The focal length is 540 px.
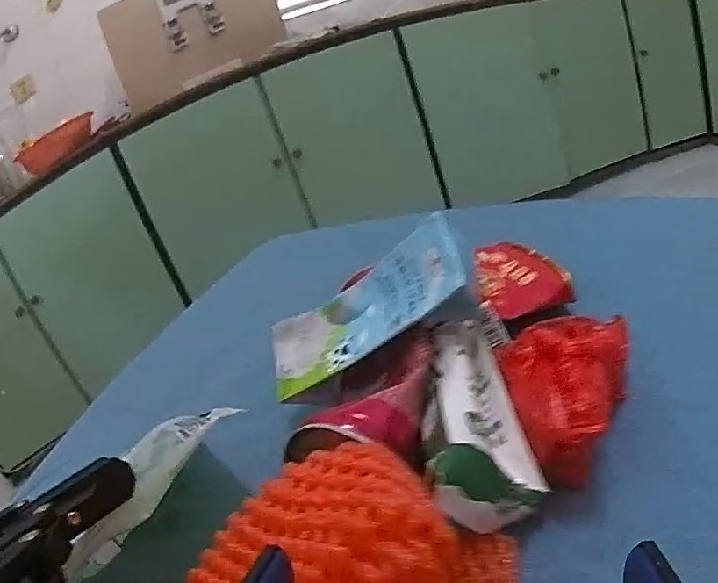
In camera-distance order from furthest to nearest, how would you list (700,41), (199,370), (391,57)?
(700,41) → (391,57) → (199,370)

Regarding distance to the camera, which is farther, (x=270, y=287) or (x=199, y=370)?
(x=270, y=287)

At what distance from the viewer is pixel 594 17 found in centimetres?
165.0

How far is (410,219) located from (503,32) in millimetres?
1359

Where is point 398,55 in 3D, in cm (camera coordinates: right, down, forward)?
(8.8, -71.8, 152.4)

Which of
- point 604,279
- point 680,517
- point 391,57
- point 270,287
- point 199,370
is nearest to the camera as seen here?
point 680,517

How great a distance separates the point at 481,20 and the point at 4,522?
1747 mm

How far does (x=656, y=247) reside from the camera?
332 millimetres

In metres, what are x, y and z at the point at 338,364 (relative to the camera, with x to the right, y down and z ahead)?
(-0.010, 0.035, 0.260)

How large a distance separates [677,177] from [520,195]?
619 millimetres

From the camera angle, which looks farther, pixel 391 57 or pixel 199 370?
pixel 391 57

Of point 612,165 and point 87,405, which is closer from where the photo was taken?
point 87,405

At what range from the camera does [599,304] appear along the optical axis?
0.30 m

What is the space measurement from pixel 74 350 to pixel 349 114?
41.69 inches

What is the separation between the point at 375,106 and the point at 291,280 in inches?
46.81

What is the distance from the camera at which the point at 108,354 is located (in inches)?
59.66

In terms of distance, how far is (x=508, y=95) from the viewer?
65.19 inches

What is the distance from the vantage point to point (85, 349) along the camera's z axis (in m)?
1.49

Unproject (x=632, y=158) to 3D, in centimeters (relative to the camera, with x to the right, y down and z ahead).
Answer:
(103.9, -57.3, 190.4)

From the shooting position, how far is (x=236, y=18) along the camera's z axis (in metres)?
1.54

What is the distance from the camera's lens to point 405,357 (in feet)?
0.79

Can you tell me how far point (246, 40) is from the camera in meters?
1.57

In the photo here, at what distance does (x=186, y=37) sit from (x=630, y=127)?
1.61 m
